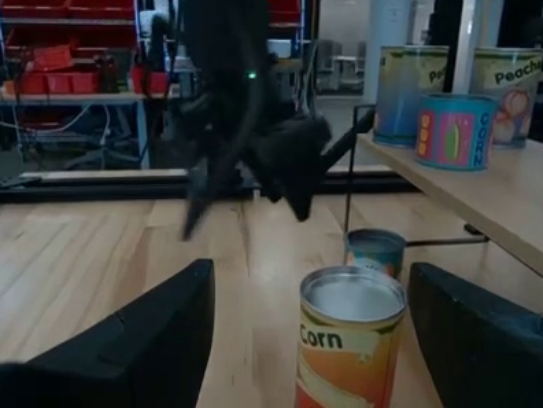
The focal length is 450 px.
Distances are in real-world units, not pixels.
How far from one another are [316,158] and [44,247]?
397mm

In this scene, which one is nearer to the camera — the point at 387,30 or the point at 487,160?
the point at 487,160

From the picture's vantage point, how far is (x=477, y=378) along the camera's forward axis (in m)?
0.077

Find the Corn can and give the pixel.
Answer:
(350, 357)

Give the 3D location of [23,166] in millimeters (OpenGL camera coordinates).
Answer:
(-1889, 283, -3421)

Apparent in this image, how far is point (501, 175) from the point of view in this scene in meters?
0.364

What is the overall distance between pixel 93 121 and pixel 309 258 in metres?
3.379

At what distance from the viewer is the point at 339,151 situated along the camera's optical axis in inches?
29.33

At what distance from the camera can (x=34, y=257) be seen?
0.546m

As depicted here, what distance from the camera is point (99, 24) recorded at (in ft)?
12.208

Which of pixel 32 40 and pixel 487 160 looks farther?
pixel 32 40

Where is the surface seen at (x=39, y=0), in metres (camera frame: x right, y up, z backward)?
(-1.893, 1.655, -3.649)

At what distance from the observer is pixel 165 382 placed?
71mm

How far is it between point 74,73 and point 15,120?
63.4 centimetres

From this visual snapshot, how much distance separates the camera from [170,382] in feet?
0.242

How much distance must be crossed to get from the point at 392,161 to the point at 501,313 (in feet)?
1.190

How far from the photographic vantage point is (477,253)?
555 mm

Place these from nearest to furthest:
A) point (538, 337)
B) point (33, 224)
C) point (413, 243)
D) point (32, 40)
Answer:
point (538, 337) → point (413, 243) → point (33, 224) → point (32, 40)
